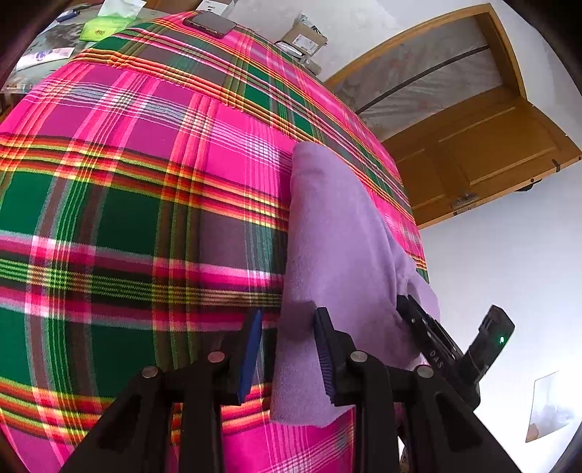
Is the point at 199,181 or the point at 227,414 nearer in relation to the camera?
the point at 227,414

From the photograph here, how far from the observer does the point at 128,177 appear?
0.344 ft

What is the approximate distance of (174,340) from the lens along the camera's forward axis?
0.102 meters

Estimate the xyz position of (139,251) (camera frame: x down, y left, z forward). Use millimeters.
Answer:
(-1, 80, 102)

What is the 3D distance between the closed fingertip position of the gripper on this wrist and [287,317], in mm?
8

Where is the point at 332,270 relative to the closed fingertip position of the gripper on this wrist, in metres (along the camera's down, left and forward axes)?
(-0.023, -0.033, 0.032)

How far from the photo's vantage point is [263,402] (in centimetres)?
12.2

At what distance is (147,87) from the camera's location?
12.2cm

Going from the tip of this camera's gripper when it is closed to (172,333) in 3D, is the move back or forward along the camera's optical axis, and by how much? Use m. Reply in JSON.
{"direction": "back", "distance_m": 0.028}

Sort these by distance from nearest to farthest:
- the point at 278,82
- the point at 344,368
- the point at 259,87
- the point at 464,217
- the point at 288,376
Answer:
the point at 344,368 → the point at 288,376 → the point at 259,87 → the point at 278,82 → the point at 464,217

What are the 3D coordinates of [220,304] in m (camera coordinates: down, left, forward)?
(0.030, 0.041, 0.128)

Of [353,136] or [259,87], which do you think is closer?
[259,87]

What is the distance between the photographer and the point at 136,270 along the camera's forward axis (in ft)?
0.324

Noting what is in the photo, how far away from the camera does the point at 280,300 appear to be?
0.524ft

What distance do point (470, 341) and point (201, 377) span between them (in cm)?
139.5

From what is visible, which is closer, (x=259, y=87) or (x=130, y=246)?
(x=130, y=246)

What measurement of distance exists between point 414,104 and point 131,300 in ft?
6.787

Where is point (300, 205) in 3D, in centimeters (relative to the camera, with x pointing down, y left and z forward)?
(-3.6, -0.9, 16.0)

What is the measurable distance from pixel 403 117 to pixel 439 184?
2.672 feet

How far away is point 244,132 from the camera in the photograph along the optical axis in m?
0.187

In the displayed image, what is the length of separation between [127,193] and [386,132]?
6.885 ft

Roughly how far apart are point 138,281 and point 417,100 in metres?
2.052

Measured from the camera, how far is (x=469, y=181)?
3.001 feet

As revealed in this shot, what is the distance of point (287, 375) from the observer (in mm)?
124

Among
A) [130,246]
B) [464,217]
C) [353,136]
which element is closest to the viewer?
[130,246]

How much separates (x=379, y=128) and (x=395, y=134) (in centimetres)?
17.2

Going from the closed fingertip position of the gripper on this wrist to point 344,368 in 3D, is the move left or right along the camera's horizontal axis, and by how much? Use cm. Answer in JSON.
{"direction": "right", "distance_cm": 2.1}
